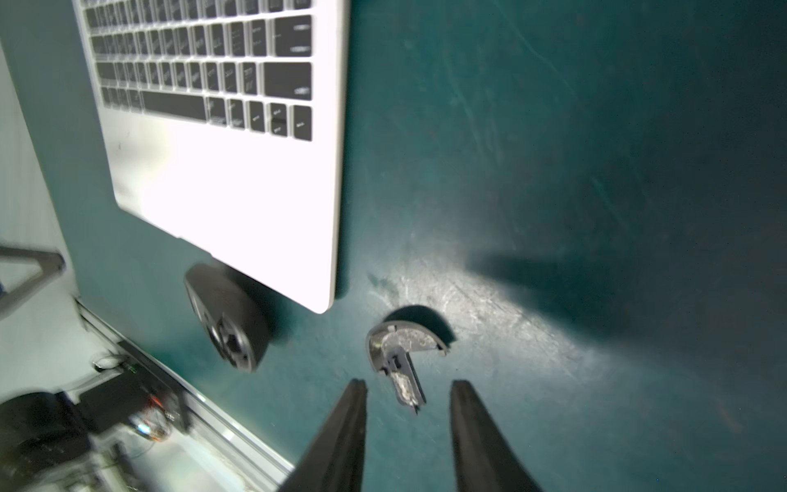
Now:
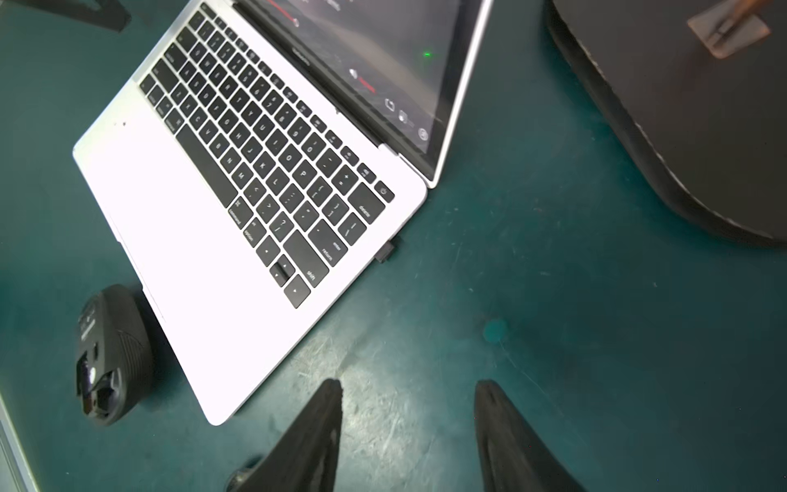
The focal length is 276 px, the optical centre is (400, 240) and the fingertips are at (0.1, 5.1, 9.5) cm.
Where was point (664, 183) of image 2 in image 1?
out of view
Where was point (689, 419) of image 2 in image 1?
out of view
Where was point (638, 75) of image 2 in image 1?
out of view
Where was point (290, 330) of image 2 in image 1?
[321, 167]
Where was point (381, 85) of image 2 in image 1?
out of view
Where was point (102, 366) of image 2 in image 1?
[213, 321]
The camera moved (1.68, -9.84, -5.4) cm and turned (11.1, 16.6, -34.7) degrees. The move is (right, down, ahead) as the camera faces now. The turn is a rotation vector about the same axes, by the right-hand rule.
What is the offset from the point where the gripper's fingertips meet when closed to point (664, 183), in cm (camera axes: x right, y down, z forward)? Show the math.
Same point in image 1: out of view, so can't triangulate
Estimated depth: about 14.7 cm
Right of the camera: about 14.1 cm
Down from the camera: about -2.8 cm
From the fingertips = (right, down, depth) - fingertips = (14.1, -2.8, 14.7) - (0.1, 5.1, 9.5) = (14.0, -7.9, 5.2) cm
Would the fingertips close on that exact spot? no
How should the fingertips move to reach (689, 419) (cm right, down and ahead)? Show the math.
Same point in image 1: out of view, so can't triangulate
Estimated depth: about 14.2 cm
Right of the camera: about 14.9 cm
Down from the camera: about 8.6 cm
From the fingertips = (right, down, depth) - fingertips = (14.9, 8.6, 14.2) - (0.1, 5.1, 9.5) = (14.8, 3.5, 4.7) cm
Would the fingertips close on that exact spot? no
